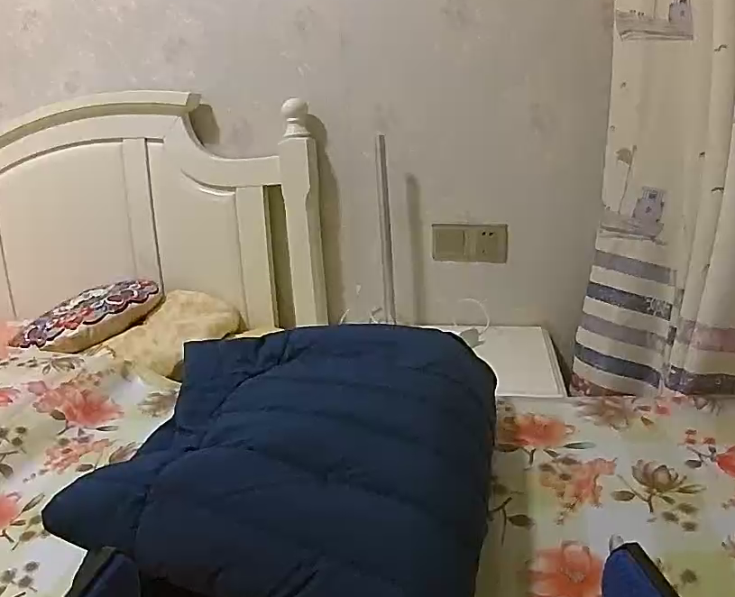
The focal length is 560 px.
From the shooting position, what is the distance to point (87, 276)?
1463 mm

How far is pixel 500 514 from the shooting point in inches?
16.04

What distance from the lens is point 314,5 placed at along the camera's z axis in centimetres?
120.1

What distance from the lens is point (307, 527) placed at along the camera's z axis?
25.9cm

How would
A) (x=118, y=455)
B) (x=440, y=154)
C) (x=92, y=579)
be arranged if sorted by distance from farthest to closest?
(x=440, y=154) → (x=118, y=455) → (x=92, y=579)

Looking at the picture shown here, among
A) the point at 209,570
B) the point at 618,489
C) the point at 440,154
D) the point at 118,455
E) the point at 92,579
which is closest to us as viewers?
the point at 92,579

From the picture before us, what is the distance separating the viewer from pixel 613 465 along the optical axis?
46.0cm

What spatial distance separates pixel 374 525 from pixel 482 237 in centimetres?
106.9

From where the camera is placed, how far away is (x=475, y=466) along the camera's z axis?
33.7 centimetres

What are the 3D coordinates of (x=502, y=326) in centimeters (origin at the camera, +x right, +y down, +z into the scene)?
(32.3, 6.1, 130.7)

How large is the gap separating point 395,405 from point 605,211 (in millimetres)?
767

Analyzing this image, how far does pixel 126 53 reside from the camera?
4.329ft

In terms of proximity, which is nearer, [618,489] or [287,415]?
[287,415]

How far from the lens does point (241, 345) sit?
0.466m

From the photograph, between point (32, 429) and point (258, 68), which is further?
point (258, 68)

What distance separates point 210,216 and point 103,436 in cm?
85.2

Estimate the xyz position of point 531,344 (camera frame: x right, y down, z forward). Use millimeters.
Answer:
(353, 93, 1163)

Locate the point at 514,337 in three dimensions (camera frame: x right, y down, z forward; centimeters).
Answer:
(32.6, 8.2, 120.8)

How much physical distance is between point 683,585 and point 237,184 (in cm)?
122.7

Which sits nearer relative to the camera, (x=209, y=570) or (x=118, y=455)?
(x=209, y=570)

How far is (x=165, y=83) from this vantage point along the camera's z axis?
132.0 centimetres

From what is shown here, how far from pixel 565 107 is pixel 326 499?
1127 millimetres

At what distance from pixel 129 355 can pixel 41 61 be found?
1037 millimetres
